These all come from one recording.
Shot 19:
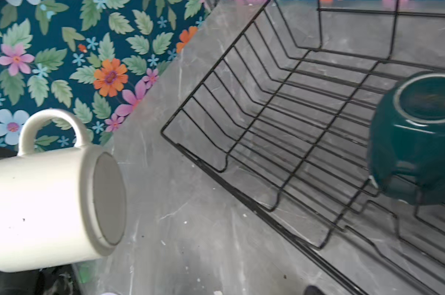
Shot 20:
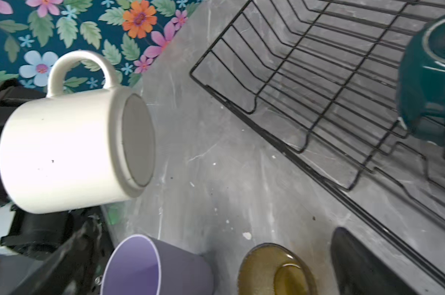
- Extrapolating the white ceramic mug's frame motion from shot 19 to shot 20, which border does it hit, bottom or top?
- Top.
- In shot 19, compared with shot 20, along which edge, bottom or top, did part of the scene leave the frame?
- Bottom.
